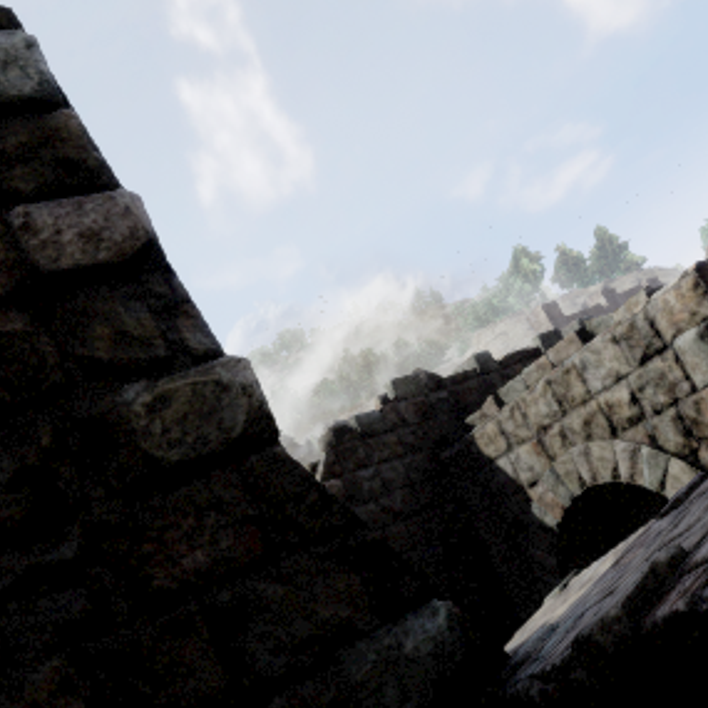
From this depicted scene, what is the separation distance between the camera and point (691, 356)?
7098 millimetres

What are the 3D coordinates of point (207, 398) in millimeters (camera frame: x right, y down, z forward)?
(-633, 210, 3548)

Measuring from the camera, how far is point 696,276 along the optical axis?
23.2 ft

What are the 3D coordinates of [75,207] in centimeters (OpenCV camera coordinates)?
(-123, -64, 371)

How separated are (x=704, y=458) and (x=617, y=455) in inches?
40.2

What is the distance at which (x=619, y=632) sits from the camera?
207cm

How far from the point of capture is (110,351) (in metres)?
3.52

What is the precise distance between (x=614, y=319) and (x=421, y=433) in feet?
13.0

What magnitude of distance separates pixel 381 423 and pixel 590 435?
3.30 meters

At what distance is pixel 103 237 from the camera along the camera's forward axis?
3704 mm

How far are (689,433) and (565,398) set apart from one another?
64.9 inches

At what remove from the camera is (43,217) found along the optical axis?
3.64 metres

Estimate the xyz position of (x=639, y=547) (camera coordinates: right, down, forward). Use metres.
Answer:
(1.25, 0.85, 3.34)

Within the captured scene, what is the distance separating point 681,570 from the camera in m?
2.12

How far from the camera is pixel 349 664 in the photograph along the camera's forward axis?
127 inches

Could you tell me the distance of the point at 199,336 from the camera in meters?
3.71

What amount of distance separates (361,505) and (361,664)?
7193mm
